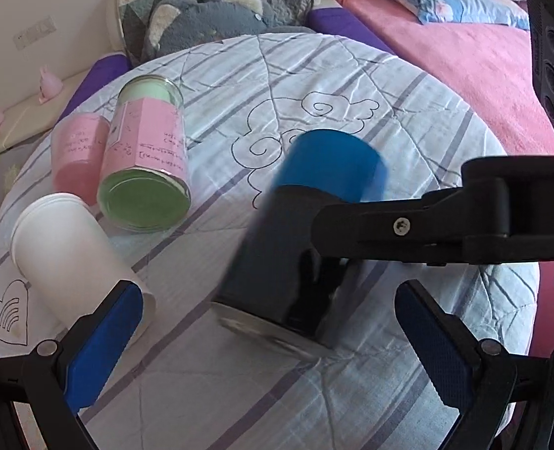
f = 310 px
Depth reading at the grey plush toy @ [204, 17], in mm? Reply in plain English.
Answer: The estimated depth of the grey plush toy @ [204, 17] from the camera is 702 mm.
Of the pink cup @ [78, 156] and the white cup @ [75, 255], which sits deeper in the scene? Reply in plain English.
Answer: Between the pink cup @ [78, 156] and the white cup @ [75, 255], the one lying at greater depth is the pink cup.
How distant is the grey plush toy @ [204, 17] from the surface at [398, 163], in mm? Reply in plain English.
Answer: The segment joining the surface at [398, 163] and the grey plush toy @ [204, 17] has a length of 784 mm.
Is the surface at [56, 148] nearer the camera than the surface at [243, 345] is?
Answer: No.
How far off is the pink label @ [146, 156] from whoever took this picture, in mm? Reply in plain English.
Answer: The pink label @ [146, 156] lies at roughly 176 mm from the camera.
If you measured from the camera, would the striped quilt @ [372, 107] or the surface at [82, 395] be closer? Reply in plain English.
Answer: In this photo, of the striped quilt @ [372, 107] and the surface at [82, 395], the one closer to the camera is the surface at [82, 395].
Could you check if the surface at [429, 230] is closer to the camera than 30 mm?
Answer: No.
